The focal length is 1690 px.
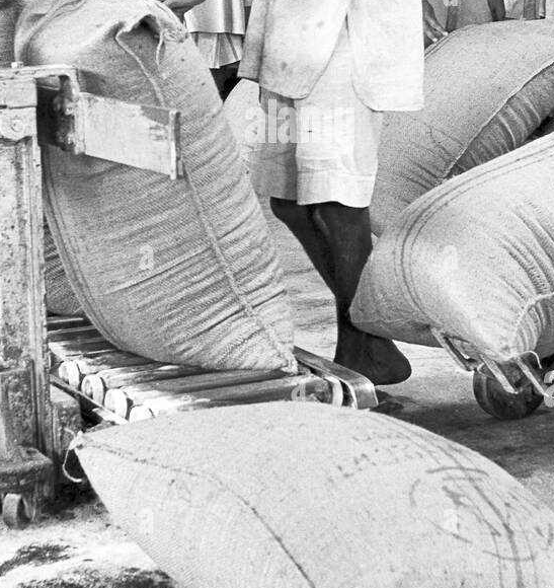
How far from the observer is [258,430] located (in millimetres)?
2466

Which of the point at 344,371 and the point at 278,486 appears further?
the point at 344,371

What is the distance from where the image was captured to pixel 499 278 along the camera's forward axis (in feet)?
10.3

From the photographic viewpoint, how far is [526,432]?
355 centimetres

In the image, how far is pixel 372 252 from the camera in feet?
11.6

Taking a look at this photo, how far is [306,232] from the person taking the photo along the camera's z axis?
3708 millimetres

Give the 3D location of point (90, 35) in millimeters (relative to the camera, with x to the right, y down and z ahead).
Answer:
(-335, -463, 3011)

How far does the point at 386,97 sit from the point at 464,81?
1.61ft

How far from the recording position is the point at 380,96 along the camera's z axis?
3530 mm

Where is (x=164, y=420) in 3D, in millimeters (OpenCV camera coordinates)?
(-176, 197, 2666)

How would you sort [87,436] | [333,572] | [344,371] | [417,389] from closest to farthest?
[333,572]
[87,436]
[344,371]
[417,389]

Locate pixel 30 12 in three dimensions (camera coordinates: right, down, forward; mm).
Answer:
(-487, -555, 3310)

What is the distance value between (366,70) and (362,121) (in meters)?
0.11

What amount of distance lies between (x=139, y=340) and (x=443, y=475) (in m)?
1.02

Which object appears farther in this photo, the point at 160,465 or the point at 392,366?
the point at 392,366

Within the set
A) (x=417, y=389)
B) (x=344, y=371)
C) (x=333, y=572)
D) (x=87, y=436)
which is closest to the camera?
(x=333, y=572)

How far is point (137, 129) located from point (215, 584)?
2.59 feet

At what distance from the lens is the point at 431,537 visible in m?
2.19

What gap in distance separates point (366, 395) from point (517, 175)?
1.74 feet

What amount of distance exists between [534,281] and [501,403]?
0.51 meters

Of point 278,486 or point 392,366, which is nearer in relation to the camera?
point 278,486

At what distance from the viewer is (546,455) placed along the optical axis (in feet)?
11.1

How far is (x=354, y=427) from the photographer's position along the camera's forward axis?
95.9 inches
